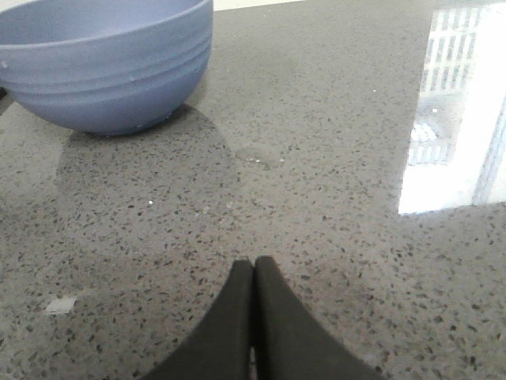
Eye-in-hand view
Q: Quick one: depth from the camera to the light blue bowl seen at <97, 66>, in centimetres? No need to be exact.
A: 20 centimeters
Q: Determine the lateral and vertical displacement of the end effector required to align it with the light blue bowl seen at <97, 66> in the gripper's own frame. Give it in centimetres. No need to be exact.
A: left 8 centimeters, then up 6 centimeters
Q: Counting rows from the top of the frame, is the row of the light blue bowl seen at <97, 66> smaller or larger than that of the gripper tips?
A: smaller
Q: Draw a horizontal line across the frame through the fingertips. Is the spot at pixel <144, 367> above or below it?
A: below
